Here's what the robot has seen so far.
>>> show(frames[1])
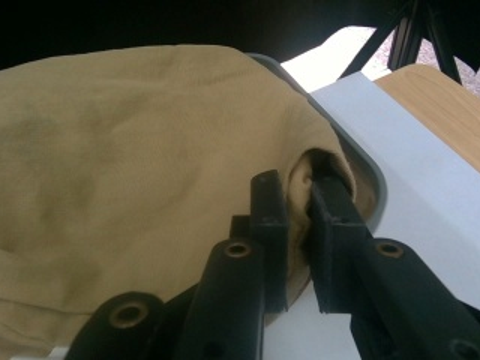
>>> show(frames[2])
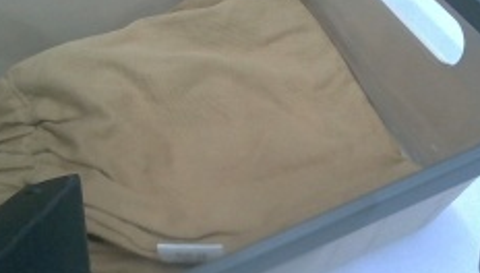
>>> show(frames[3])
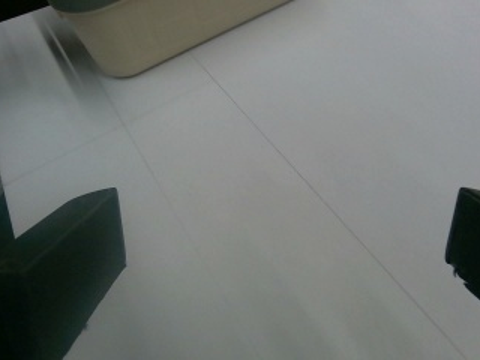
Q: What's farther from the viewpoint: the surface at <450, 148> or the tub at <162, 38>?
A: the tub at <162, 38>
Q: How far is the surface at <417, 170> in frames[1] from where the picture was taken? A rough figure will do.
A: 28 centimetres
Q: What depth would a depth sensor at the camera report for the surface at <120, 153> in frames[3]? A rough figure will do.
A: 28 centimetres
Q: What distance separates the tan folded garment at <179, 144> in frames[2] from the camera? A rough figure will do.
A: 22 centimetres
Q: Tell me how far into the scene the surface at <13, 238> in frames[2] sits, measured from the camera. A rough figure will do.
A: 7 centimetres
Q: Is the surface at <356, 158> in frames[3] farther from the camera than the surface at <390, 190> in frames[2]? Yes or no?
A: yes
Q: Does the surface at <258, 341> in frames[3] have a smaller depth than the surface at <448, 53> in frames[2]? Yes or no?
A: yes
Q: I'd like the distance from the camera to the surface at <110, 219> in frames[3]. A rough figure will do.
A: 8 centimetres
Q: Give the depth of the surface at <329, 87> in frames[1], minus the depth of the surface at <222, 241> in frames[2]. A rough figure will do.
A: 18 centimetres
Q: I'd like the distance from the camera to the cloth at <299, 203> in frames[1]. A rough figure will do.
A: 9 centimetres
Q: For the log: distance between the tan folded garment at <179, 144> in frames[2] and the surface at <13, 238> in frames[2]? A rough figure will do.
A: 16 centimetres
